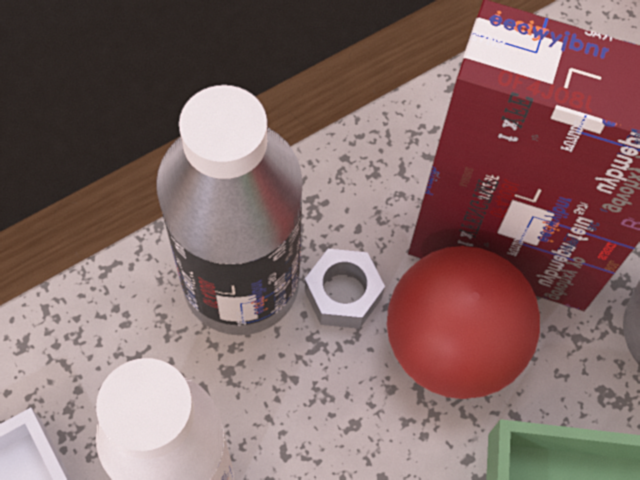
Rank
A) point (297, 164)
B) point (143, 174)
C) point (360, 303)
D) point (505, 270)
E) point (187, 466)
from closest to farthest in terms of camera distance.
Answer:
point (187, 466), point (297, 164), point (505, 270), point (360, 303), point (143, 174)

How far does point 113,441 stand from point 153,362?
0.092 ft

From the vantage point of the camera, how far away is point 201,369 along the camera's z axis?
482mm

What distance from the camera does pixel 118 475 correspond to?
35.9 centimetres

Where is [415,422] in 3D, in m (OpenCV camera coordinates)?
(0.043, 0.083, 0.475)

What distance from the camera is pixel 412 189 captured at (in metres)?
0.52

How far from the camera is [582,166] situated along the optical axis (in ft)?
1.26

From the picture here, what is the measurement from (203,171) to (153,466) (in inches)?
4.01

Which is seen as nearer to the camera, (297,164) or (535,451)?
(297,164)

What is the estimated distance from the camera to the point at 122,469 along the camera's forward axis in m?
0.35

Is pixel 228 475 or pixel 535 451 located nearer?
pixel 228 475

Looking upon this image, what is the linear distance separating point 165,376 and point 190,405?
0.042ft

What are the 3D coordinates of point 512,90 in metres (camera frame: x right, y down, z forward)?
(0.066, -0.051, 0.358)

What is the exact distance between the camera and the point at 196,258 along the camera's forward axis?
16.12 inches

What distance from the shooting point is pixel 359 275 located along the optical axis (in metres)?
0.49

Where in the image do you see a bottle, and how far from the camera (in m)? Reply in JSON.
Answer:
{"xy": [233, 212], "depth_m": 0.381}

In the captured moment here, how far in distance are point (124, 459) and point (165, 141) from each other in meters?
0.88

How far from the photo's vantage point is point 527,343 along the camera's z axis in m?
0.44
